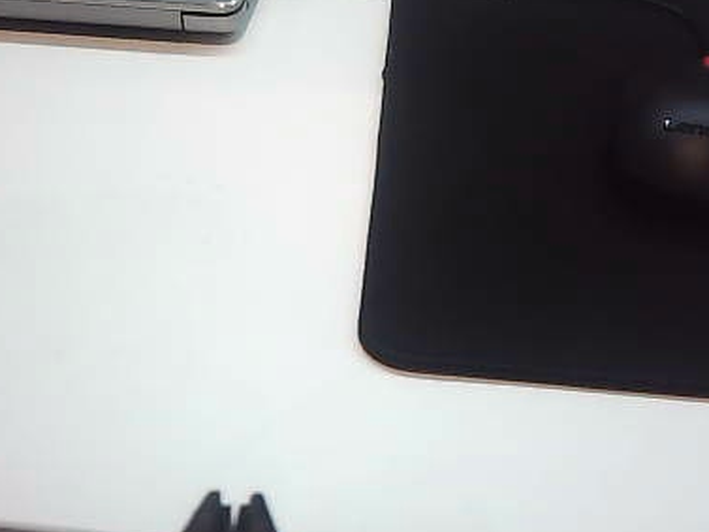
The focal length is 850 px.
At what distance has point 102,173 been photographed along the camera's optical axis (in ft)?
1.076

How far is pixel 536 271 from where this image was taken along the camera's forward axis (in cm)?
28.8

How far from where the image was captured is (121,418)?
0.802 feet

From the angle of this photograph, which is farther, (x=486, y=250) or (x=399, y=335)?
(x=486, y=250)

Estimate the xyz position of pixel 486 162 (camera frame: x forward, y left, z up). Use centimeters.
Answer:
(33.2, -5.1, 4.0)

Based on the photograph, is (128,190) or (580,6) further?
(580,6)

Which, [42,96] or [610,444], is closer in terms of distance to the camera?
[610,444]

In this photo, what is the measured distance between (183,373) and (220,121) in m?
0.136

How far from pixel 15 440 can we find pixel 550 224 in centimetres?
18.7

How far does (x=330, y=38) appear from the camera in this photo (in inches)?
16.20

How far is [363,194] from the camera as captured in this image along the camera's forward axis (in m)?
0.321

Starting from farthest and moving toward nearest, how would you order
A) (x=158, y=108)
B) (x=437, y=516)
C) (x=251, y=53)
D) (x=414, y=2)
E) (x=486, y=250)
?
(x=414, y=2), (x=251, y=53), (x=158, y=108), (x=486, y=250), (x=437, y=516)

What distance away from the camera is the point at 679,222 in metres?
0.307

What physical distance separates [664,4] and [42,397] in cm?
35.4

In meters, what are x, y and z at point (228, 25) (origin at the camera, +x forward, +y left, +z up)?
(0.398, 0.060, 0.115)

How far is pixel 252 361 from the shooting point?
260mm

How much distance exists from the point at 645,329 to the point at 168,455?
148 mm

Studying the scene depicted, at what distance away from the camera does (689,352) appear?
0.866 feet

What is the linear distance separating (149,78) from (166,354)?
0.168 m

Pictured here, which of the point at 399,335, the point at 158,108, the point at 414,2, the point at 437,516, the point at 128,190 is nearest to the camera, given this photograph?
the point at 437,516

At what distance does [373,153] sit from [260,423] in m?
0.137

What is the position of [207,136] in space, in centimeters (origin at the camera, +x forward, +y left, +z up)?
(34.8, 6.1, 5.3)

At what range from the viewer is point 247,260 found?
0.963 ft
